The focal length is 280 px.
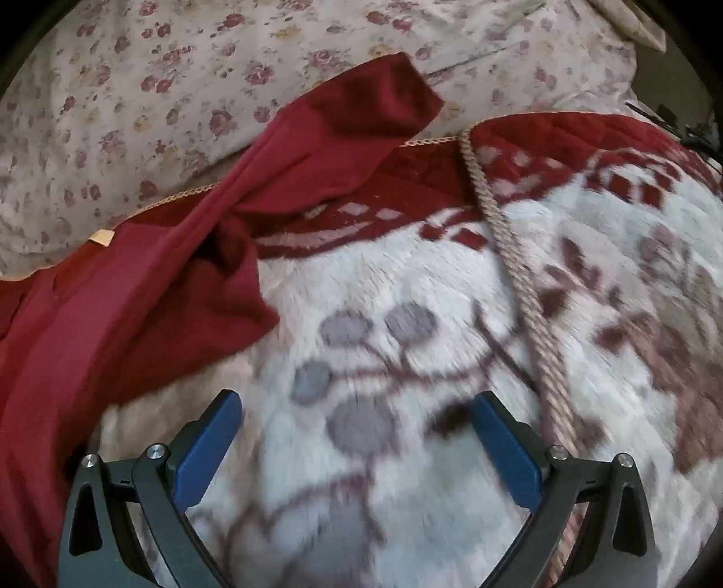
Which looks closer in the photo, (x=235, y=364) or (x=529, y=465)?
(x=529, y=465)

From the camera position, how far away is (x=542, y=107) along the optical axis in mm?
172

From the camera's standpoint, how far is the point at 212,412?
0.305 feet

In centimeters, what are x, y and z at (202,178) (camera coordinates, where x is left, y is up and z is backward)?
(13.9, 12.0, -20.0)

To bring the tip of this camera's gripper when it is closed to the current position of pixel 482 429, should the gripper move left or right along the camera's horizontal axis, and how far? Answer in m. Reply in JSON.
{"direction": "right", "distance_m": 0.051}

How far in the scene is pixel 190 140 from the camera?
0.585 feet

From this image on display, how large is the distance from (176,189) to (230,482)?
0.802 feet

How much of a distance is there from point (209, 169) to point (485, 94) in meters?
0.256

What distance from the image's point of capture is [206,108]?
0.544ft

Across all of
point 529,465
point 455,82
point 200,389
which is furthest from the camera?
point 455,82

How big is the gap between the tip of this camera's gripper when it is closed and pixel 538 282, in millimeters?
126

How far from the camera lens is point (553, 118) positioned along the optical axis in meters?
0.174

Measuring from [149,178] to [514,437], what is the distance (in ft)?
1.067

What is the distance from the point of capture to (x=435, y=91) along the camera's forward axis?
0.568 ft

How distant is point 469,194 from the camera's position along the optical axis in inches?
7.49

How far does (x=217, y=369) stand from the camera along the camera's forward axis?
153mm

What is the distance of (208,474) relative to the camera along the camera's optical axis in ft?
0.250

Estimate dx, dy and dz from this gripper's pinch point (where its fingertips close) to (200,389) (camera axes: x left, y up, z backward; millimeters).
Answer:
(96, -11, -17)

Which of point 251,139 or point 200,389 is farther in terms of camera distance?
point 251,139

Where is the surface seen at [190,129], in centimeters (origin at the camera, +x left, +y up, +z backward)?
(14.7, 16.1, -17.3)

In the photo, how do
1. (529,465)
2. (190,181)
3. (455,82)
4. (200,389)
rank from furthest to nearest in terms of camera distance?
1. (190,181)
2. (455,82)
3. (200,389)
4. (529,465)

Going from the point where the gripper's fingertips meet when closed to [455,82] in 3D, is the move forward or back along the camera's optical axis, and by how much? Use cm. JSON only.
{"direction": "forward", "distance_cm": 3.8}

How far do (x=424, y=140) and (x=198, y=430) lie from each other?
0.822 ft

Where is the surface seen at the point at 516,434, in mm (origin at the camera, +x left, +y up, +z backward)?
(-55, -42, -78)

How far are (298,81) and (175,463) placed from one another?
257mm

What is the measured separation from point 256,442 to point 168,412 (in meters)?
0.067

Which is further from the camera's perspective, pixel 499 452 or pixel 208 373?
pixel 208 373
